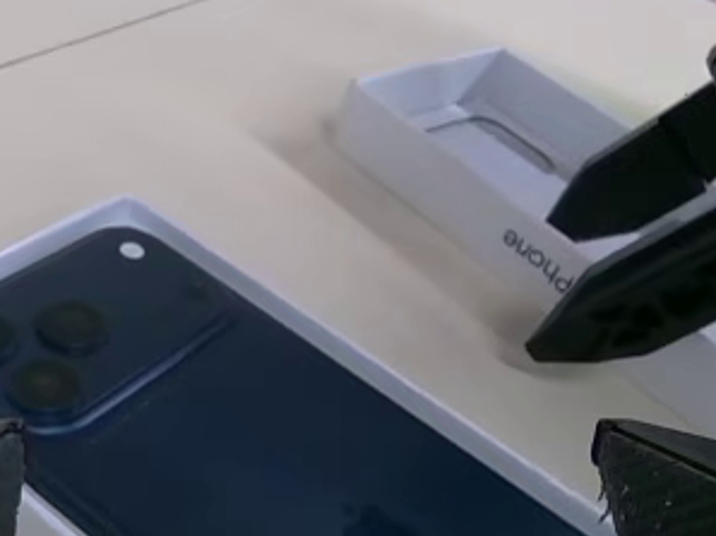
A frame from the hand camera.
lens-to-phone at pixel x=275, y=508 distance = 185 mm.
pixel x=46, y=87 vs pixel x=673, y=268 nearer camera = Pixel x=673, y=268.
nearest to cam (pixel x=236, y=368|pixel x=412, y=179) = Pixel x=236, y=368.
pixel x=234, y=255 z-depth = 270 mm.
